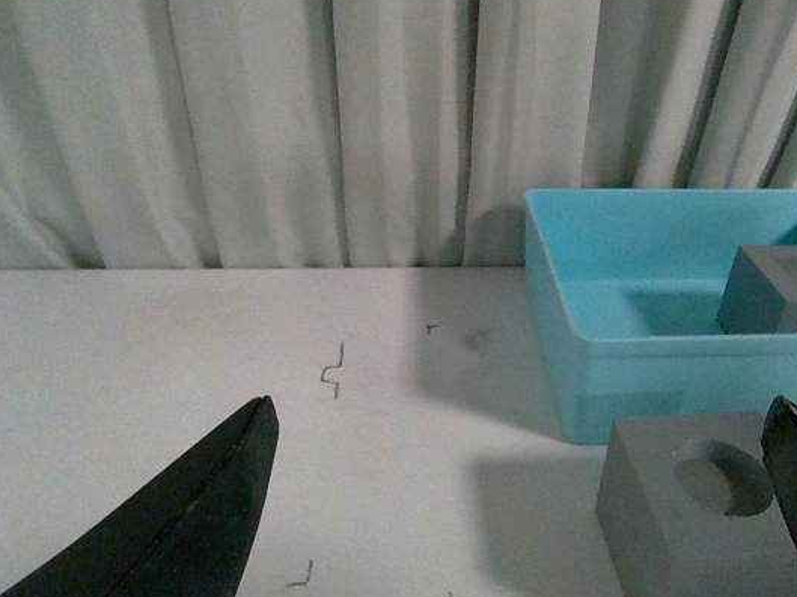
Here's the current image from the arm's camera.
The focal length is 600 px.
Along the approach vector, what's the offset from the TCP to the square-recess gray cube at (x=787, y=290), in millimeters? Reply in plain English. Measured along the approach axis, the fingertips are short of the square-recess gray cube at (x=787, y=290) by 312 mm.
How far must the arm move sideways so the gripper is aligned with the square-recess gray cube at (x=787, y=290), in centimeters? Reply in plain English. The sideways correction needed to align the end effector with the square-recess gray cube at (x=787, y=290) is 24.7 cm right.
